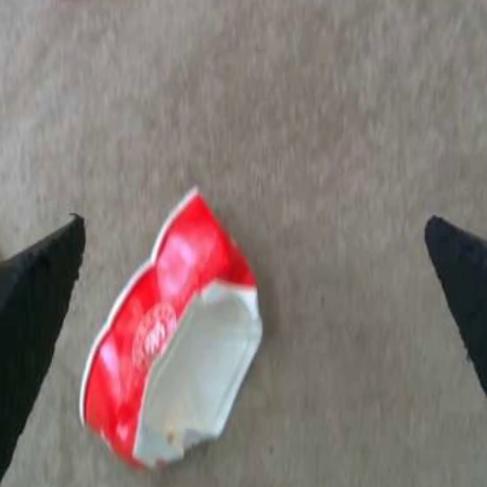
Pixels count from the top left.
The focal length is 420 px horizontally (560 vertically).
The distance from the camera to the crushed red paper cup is 293 millimeters.
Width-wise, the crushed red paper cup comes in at 112 millimeters.
